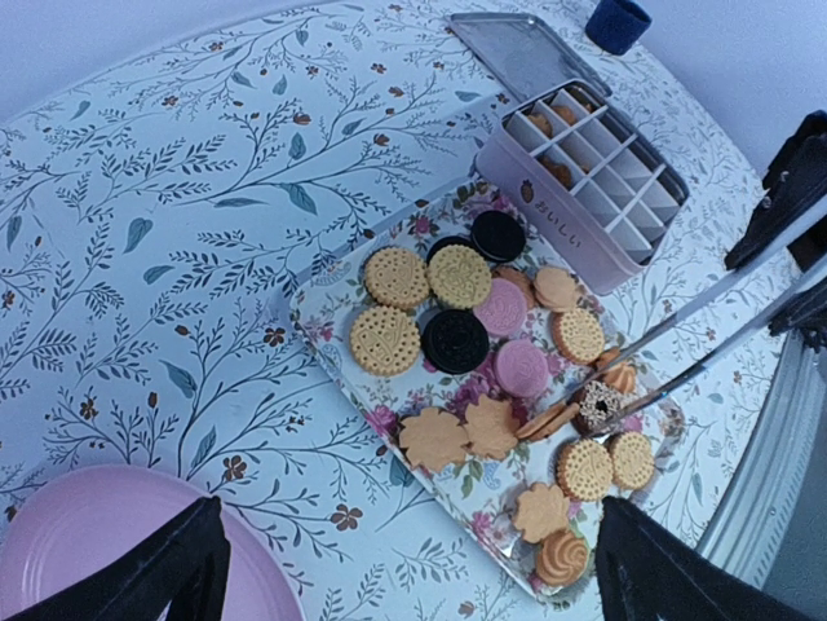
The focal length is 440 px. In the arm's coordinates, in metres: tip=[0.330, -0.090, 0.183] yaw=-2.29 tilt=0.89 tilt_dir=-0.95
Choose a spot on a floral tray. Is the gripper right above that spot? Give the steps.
Floral tray: pixel (478, 490)
Going straight down, the gripper lands at: (331, 499)
Error right in the picture ≈ 0.097 m
Error up in the picture ≈ 0.006 m
Picture right, in the arm's axes = (cos(yaw), sin(yaw)) = (cos(-2.29), sin(-2.29)) = (-0.659, -0.752)
Picture up, in the arm's axes = (-sin(yaw), cos(yaw)) = (0.752, -0.659)
Move = error right * picture right + error up * picture up = 0.097 * (-0.659, -0.752) + 0.006 * (0.752, -0.659) = (-0.059, -0.077) m
New position = tip + move = (0.330, -0.090) + (-0.059, -0.077) = (0.271, -0.167) m
Length of the move = sqrt((-0.059)^2 + (-0.077)^2) = 0.097 m
Lined up (within 0.02 m)? 0.097 >= 0.02, so no
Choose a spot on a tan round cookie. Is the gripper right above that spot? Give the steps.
Tan round cookie: pixel (383, 333)
Going straight down, the gripper lands at: (331, 499)
Error right in the picture ≈ 0.027 m
Error up in the picture ≈ 0.109 m
Picture right, in the arm's axes = (cos(yaw), sin(yaw)) = (cos(-2.29), sin(-2.29)) = (-0.659, -0.752)
Picture up, in the arm's axes = (-sin(yaw), cos(yaw)) = (0.752, -0.659)
Move = error right * picture right + error up * picture up = 0.027 * (-0.659, -0.752) + 0.109 * (0.752, -0.659) = (0.064, -0.092) m
New position = tip + move = (0.330, -0.090) + (0.064, -0.092) = (0.394, -0.182) m
Length of the move = sqrt(0.064^2 + (-0.092)^2) = 0.112 m
Lined up (within 0.02 m)? 0.112 >= 0.02, so no
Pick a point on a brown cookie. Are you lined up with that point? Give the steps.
Brown cookie: pixel (432, 439)
Going straight down, the gripper lands at: (331, 499)
Error right in the picture ≈ 0.060 m
Error up in the picture ≈ 0.039 m
Picture right, in the arm's axes = (cos(yaw), sin(yaw)) = (cos(-2.29), sin(-2.29)) = (-0.659, -0.752)
Picture up, in the arm's axes = (-sin(yaw), cos(yaw)) = (0.752, -0.659)
Move = error right * picture right + error up * picture up = 0.060 * (-0.659, -0.752) + 0.039 * (0.752, -0.659) = (-0.010, -0.071) m
New position = tip + move = (0.330, -0.090) + (-0.010, -0.071) = (0.320, -0.161) m
Length of the move = sqrt((-0.010)^2 + (-0.071)^2) = 0.072 m
Lined up (within 0.02 m)? 0.072 >= 0.02, so no
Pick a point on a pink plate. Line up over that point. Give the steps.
Pink plate: pixel (91, 516)
Going straight down, the gripper lands at: (331, 499)
Error right in the picture ≈ -0.150 m
Error up in the picture ≈ -0.029 m
Picture right, in the arm's axes = (cos(yaw), sin(yaw)) = (cos(-2.29), sin(-2.29)) = (-0.659, -0.752)
Picture up, in the arm's axes = (-sin(yaw), cos(yaw)) = (0.752, -0.659)
Move = error right * picture right + error up * picture up = -0.150 * (-0.659, -0.752) + (-0.029) * (0.752, -0.659) = (0.077, 0.132) m
New position = tip + move = (0.330, -0.090) + (0.077, 0.132) = (0.407, 0.042) m
Length of the move = sqrt(0.077^2 + 0.132^2) = 0.153 m
Lined up to begin with (within 0.02 m)? 0.153 >= 0.02, so no
